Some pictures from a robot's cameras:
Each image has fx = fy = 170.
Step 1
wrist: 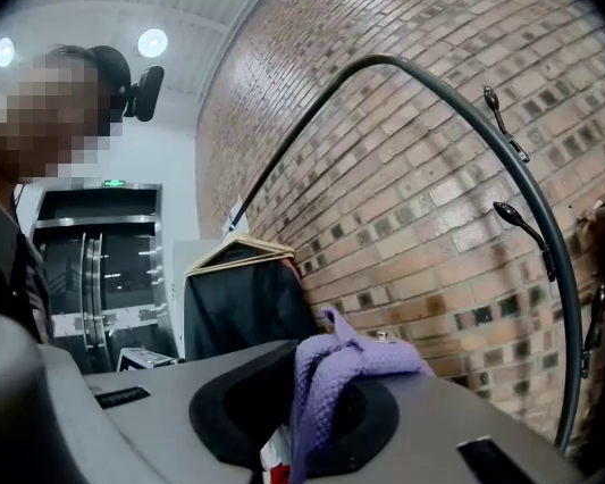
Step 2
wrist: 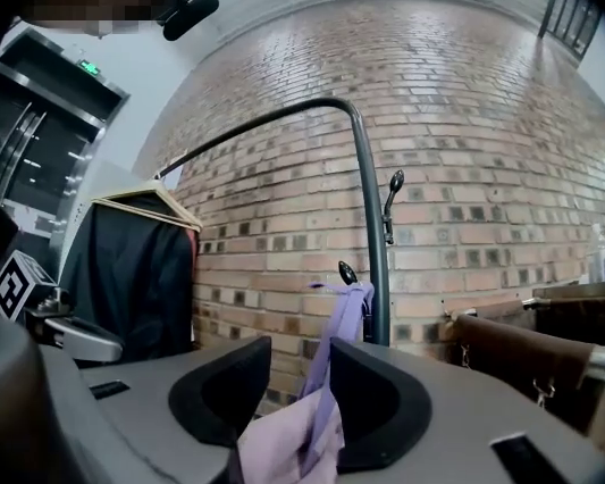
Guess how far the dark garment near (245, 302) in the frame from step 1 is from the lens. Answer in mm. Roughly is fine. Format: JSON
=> {"estimate_mm": 610}
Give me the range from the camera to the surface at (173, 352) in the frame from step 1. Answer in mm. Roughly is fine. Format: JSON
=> {"estimate_mm": 1484}
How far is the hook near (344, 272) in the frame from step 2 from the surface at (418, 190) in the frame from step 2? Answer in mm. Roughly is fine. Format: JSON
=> {"estimate_mm": 409}
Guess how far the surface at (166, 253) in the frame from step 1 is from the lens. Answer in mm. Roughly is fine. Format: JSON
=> {"estimate_mm": 1950}
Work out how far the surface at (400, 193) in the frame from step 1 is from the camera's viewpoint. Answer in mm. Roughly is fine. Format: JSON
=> {"estimate_mm": 443}
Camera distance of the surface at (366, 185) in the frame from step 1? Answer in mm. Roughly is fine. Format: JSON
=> {"estimate_mm": 519}
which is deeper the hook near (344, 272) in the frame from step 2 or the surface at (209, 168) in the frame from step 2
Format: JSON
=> {"estimate": "surface at (209, 168) in the frame from step 2"}
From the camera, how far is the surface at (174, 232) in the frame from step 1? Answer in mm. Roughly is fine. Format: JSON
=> {"estimate_mm": 2124}
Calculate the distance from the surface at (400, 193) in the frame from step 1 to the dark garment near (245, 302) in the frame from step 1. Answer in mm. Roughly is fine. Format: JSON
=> {"estimate_mm": 636}
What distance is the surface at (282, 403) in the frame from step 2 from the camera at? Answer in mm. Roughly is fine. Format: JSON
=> {"estimate_mm": 420}
